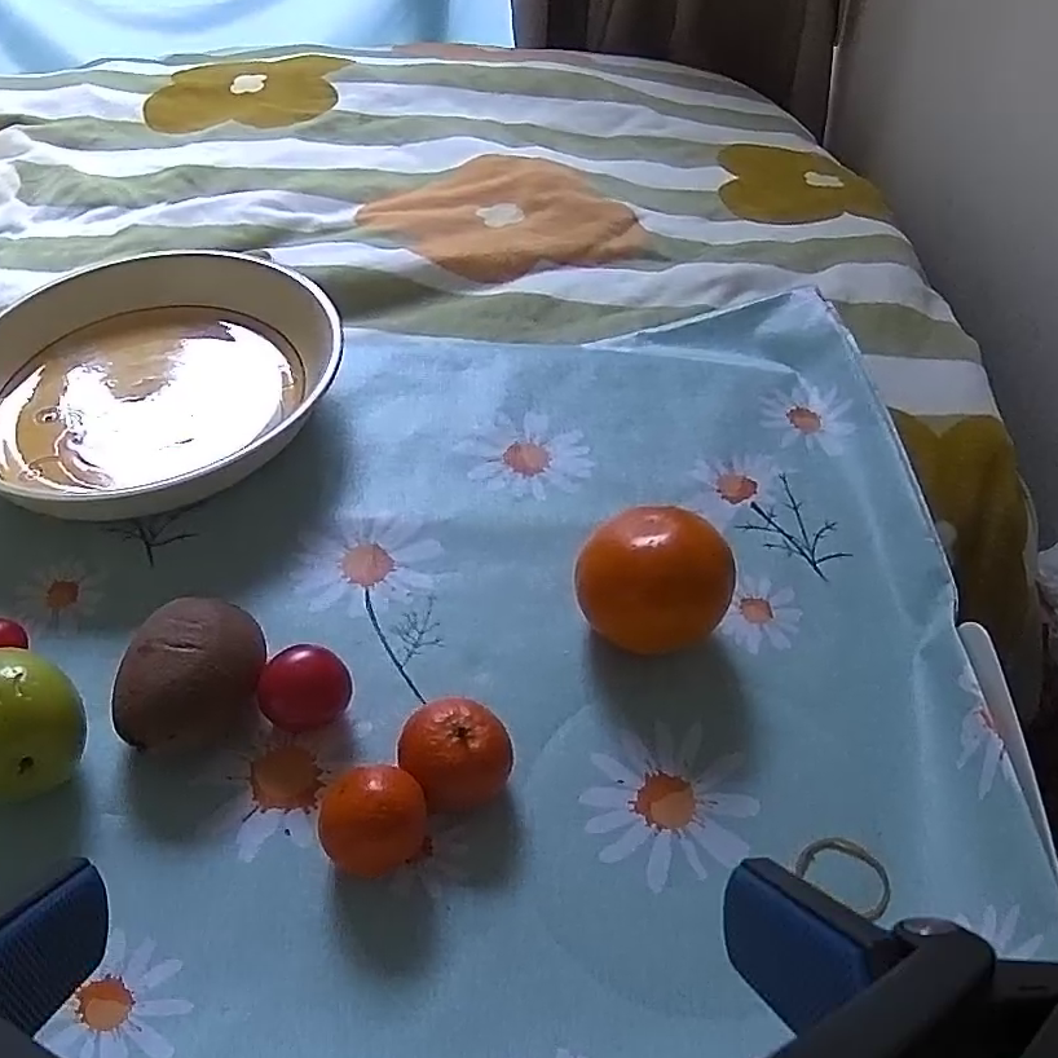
<question>Coming at the brown kiwi near [188, 673] from the side opposite the bigger orange near [653, 580]: is that the right or left in the camera image?
A: left B: right</question>
<answer>A</answer>
<question>If only the left half of the picture were blacked out, would the brown kiwi near [188, 673] be mostly blacked out too?
A: no B: yes</question>
<answer>B</answer>
